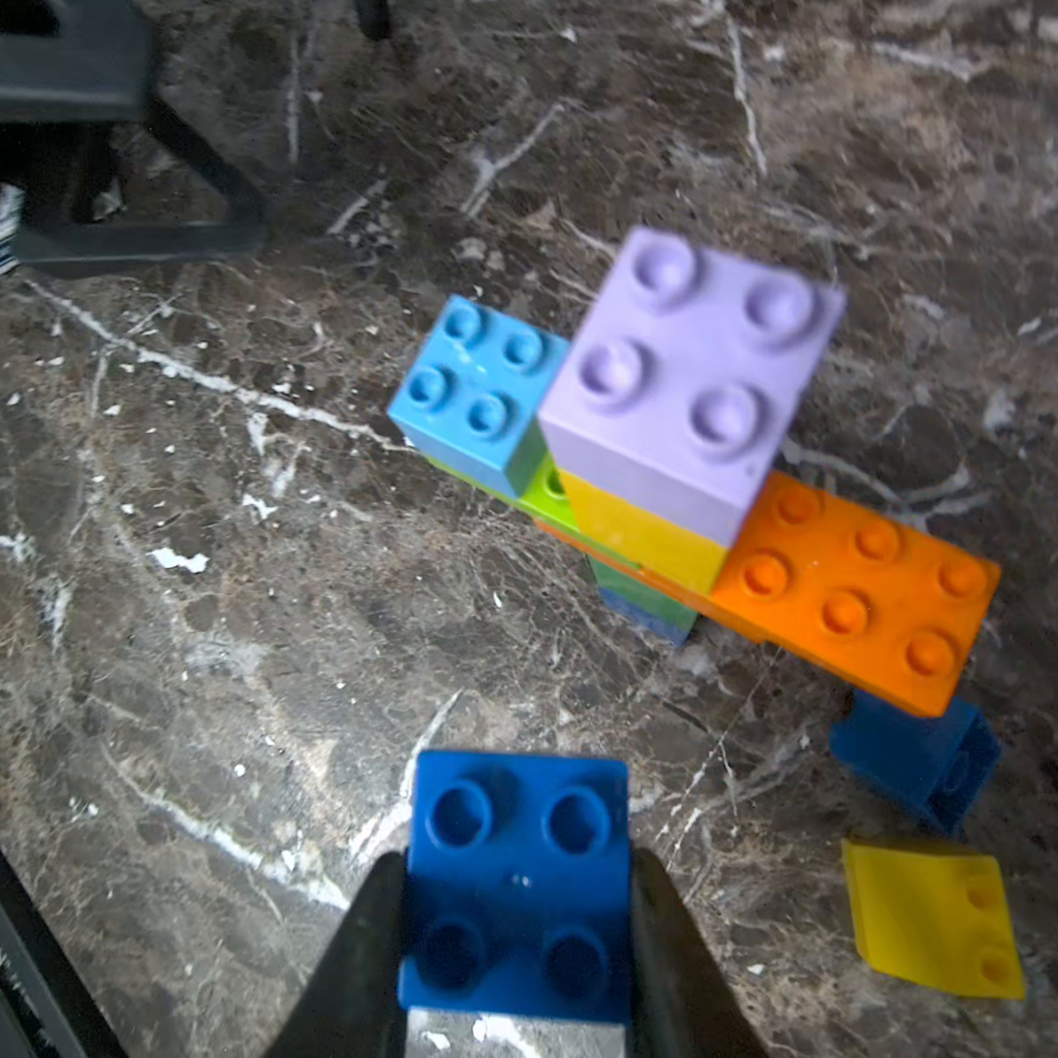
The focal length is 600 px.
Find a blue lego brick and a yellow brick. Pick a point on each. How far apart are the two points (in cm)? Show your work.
Blue lego brick: at (517, 937), depth ≈ 8.0 cm
Yellow brick: at (931, 915), depth ≈ 16.5 cm
Offset in the image plane ≈ 12.5 cm
Depth offset = 16.5 - 8.0 = 8.5 cm
Straight-line distance = sqrt(offset in the image plane^2 + depth offset^2) = sqrt(12.5^2 + 8.5^2) = 15.1 cm
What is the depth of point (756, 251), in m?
0.25
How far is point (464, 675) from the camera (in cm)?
23.8
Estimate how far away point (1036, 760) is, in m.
0.19
